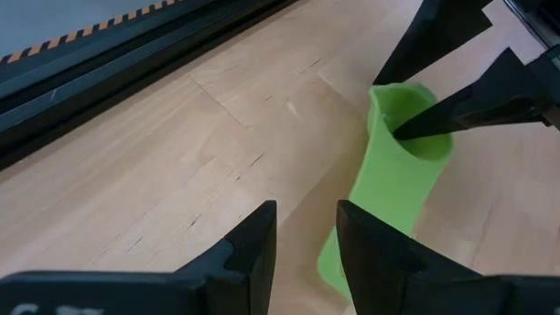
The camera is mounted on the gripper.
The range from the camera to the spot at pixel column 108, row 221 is 121 millimeters.
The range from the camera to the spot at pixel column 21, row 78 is 121 millimeters.
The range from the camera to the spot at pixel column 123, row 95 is 145 millimeters.
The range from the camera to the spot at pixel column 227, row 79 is 172 millimeters.
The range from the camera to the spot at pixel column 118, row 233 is 120 millimeters.
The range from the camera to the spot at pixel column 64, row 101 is 123 millimeters.
